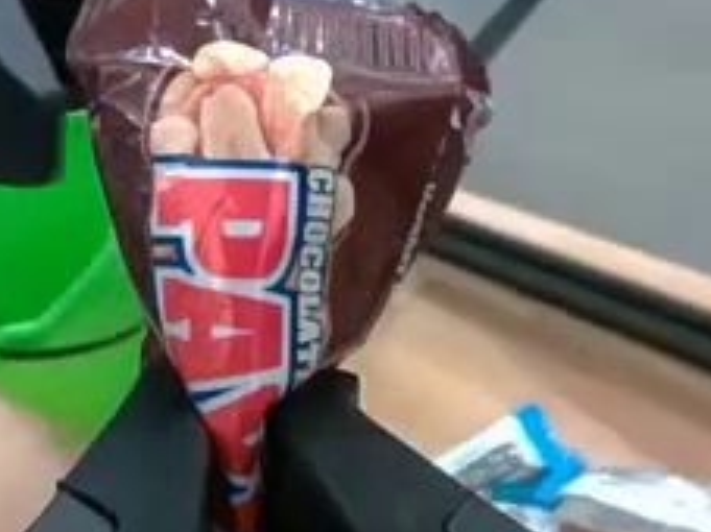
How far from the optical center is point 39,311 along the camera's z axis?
58.9 centimetres

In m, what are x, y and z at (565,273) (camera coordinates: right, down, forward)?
(0.093, 0.003, 0.497)

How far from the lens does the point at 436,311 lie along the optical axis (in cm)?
52.8

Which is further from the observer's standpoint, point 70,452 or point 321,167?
point 70,452

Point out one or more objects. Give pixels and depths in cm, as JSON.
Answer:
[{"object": "dark brown candy bar", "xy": [258, 189], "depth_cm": 8.8}]

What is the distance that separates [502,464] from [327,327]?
37.2 centimetres

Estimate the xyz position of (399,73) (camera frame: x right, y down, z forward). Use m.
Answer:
(0.004, -0.018, 0.095)

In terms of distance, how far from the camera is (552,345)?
489 millimetres

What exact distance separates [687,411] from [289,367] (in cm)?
38.2

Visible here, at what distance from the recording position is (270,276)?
0.09 metres

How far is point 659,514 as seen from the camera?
402 millimetres

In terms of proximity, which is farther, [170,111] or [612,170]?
[612,170]

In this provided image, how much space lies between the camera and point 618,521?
412mm

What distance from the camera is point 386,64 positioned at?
0.313 ft

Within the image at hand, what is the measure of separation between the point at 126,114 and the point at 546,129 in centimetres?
171.4

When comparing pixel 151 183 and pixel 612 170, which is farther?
pixel 612 170

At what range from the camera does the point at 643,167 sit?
1629 millimetres

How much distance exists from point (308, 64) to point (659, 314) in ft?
1.30
